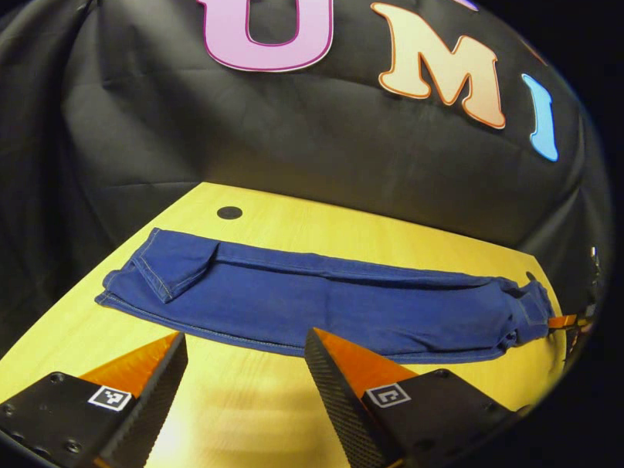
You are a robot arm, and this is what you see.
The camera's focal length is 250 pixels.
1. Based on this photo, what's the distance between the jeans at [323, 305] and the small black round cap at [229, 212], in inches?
That's roughly 11.7in.
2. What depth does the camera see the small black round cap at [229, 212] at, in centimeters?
Close to 50.0cm.
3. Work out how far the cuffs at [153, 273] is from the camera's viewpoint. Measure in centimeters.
32.5cm.
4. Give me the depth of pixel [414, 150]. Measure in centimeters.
Depth: 47.2cm.
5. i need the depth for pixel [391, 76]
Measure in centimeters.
It's about 37.9cm away.
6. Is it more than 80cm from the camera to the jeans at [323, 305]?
Nope
